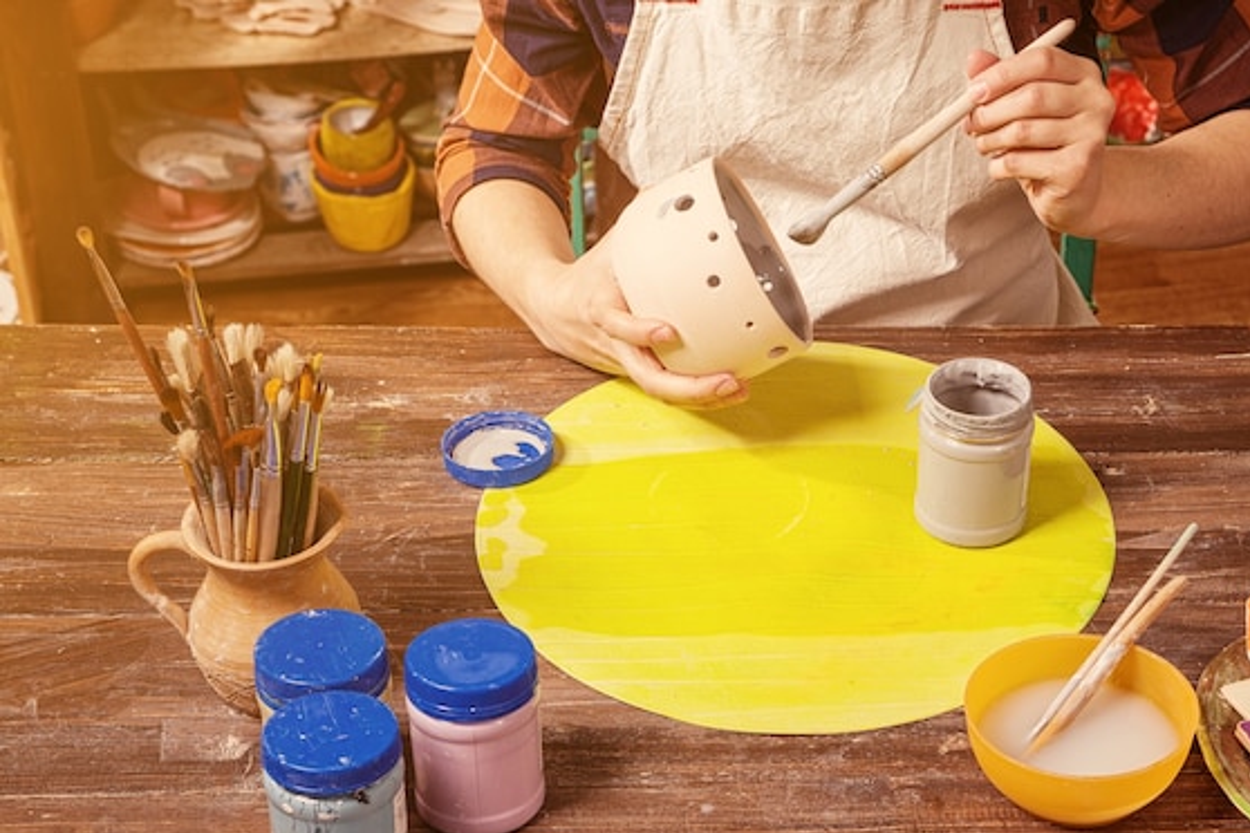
does the camera sit more than 3 m from the ceramic jug at (243, 596)
Return JSON.

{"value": false}

Where along the depth axis is the bunch of paintbrushes, counting from the camera? (in metres) Return JSON.

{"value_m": 1.40}

Find the distance between the yellow ceramic bowl at (1078, 787) and the camera. (in metres) Return JSON.

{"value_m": 1.34}

From the camera's point of view, which is nearer: pixel (630, 422) or pixel (1161, 787)? Return JSON.

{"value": "pixel (1161, 787)"}

Is the plate with tiles at (1246, 789) more than 0.6 m from where the picture was taken? Return JSON.

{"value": true}

I want to know how far pixel (921, 690) is from the camera. (in metres) Return JSON.

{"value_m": 1.47}

